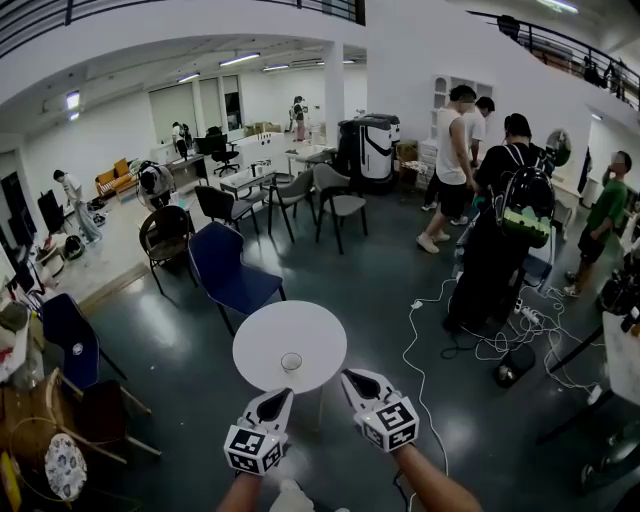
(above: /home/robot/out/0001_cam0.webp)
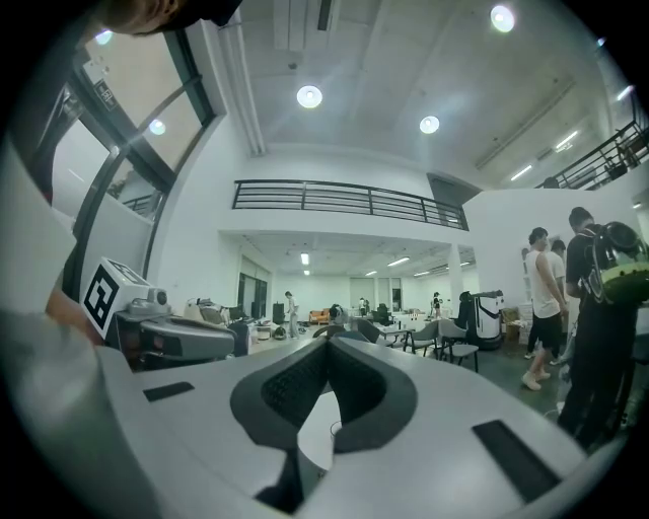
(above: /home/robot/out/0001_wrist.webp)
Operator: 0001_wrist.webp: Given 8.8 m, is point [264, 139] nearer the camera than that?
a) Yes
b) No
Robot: a
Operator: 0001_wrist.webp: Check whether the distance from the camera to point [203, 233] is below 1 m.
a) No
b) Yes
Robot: a
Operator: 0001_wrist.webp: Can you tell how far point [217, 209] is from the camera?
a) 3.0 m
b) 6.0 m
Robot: a
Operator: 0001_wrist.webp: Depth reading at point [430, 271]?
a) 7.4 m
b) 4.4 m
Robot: a
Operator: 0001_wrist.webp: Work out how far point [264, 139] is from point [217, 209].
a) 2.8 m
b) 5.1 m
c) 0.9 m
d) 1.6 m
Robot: a
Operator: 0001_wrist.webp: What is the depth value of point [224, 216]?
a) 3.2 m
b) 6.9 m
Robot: a
